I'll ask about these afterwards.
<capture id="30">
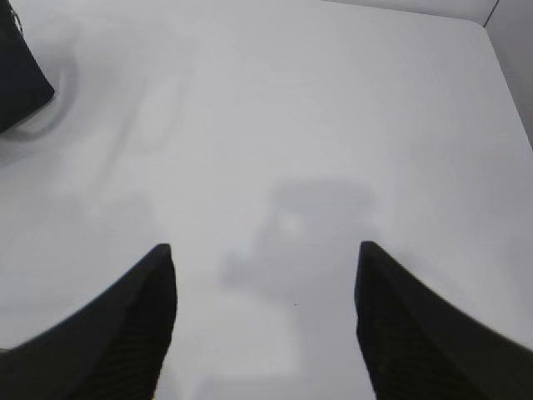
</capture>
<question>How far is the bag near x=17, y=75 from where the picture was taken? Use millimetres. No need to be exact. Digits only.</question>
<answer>419</answer>
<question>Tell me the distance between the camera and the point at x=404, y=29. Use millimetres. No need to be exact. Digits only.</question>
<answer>610</answer>
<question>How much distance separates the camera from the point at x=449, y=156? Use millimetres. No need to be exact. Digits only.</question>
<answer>462</answer>
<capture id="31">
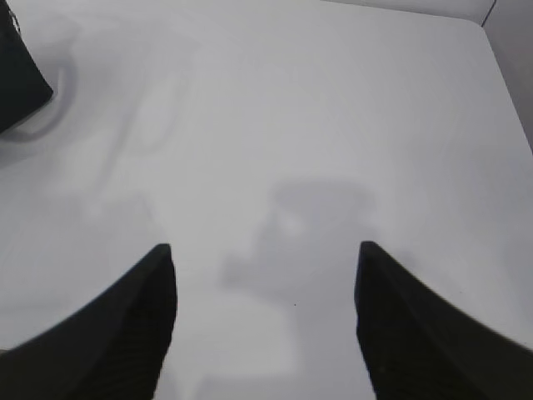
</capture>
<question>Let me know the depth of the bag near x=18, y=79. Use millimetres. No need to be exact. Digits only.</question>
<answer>422</answer>
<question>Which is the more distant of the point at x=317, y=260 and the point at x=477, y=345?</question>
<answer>point at x=317, y=260</answer>
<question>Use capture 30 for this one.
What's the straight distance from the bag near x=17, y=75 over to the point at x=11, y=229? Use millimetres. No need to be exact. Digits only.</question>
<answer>161</answer>
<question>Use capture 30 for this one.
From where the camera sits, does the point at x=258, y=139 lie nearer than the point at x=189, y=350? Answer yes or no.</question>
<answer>no</answer>
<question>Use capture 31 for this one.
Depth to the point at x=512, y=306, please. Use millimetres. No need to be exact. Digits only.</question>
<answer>361</answer>
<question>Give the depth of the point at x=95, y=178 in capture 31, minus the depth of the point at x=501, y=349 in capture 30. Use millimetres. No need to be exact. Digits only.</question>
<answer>340</answer>
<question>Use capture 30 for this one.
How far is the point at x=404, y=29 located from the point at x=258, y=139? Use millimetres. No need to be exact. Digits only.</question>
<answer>318</answer>
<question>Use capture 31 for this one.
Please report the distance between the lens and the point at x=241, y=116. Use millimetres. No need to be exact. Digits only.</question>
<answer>476</answer>
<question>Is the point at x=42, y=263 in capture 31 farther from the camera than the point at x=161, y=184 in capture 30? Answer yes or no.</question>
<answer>no</answer>
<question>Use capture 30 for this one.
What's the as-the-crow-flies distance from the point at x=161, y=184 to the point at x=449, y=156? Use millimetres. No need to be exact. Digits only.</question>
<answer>318</answer>
